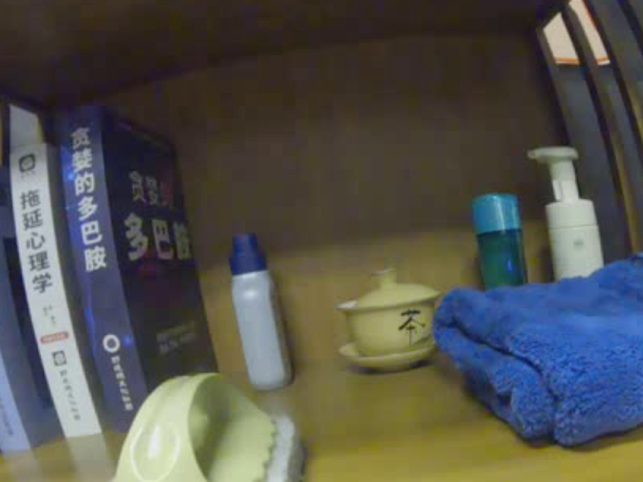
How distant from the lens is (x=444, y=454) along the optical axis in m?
0.201

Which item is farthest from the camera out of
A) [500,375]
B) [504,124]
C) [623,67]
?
[504,124]

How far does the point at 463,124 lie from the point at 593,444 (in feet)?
1.358

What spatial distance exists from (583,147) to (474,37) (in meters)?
0.191

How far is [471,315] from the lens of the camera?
11.21 inches

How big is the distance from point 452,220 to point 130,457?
16.62 inches

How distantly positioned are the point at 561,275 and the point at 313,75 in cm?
33.6

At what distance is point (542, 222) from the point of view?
1.629 feet

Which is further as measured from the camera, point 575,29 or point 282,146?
point 282,146

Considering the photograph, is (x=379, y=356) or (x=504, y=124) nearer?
(x=379, y=356)

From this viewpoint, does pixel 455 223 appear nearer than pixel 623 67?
No

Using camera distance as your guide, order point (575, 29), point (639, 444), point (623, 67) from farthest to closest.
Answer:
point (575, 29)
point (623, 67)
point (639, 444)

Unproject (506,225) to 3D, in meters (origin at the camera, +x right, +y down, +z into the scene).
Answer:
(0.150, -0.020, 0.410)

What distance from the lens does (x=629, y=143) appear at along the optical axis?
1.230ft

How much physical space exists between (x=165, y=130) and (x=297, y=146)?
5.59 inches

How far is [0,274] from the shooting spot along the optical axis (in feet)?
1.123

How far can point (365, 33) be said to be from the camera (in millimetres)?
509

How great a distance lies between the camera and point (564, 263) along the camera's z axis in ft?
1.358

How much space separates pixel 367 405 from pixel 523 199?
31.7 cm

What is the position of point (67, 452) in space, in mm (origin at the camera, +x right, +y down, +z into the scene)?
(-177, 150, 291)

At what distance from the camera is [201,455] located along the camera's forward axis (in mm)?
146

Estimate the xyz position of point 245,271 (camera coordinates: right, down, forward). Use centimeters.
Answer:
(-6.0, 2.6, 41.0)

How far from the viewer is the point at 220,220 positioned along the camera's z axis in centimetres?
51.0
